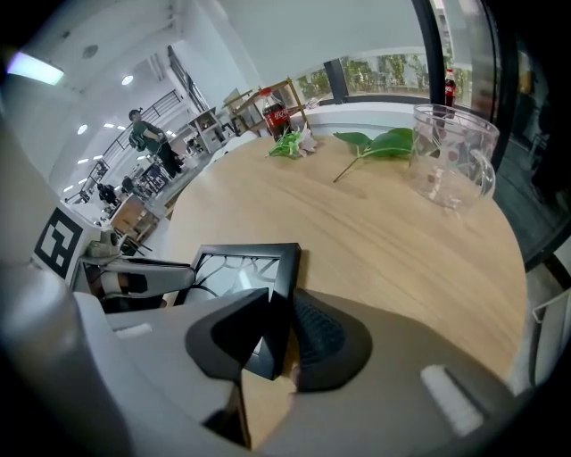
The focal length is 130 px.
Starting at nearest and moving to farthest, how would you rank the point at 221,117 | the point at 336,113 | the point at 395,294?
the point at 395,294 < the point at 336,113 < the point at 221,117

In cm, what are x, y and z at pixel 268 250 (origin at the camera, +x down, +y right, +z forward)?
(2.9, -1.4, 12.9)

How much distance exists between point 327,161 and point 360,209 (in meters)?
0.124

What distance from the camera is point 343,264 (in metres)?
0.106

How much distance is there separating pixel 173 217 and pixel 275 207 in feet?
1.286

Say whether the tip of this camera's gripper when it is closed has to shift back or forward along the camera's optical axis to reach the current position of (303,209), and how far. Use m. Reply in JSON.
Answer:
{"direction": "forward", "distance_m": 0.060}

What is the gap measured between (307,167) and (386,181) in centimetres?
13.2

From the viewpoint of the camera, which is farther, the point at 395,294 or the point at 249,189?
the point at 249,189

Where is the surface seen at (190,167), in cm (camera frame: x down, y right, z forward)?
(-120.9, -207.1, 258.5)

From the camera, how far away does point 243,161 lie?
0.414 metres

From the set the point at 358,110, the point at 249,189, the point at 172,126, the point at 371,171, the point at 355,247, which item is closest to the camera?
the point at 355,247

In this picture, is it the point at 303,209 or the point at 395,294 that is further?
the point at 303,209

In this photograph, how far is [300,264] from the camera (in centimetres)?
12.2

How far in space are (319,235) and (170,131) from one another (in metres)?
6.767

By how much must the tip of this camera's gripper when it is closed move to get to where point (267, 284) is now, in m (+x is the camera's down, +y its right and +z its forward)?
(0.004, -0.007, 0.008)

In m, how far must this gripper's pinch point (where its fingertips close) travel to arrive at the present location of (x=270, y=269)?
0.017

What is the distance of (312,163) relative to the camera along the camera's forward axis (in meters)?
0.229

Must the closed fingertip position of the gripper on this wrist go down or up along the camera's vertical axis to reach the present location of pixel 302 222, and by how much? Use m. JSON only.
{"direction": "up", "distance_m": 0.051}

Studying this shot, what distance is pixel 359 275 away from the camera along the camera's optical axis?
95 millimetres

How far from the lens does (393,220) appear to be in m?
0.109

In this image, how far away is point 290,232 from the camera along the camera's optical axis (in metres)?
0.151

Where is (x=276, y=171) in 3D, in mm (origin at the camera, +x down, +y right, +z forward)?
(-99, -12, 263)

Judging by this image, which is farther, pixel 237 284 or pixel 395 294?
pixel 237 284

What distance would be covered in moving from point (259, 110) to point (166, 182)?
3.936m

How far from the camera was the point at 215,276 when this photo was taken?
0.448ft

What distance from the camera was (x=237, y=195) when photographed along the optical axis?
0.263m

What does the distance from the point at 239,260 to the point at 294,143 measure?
24.9 centimetres
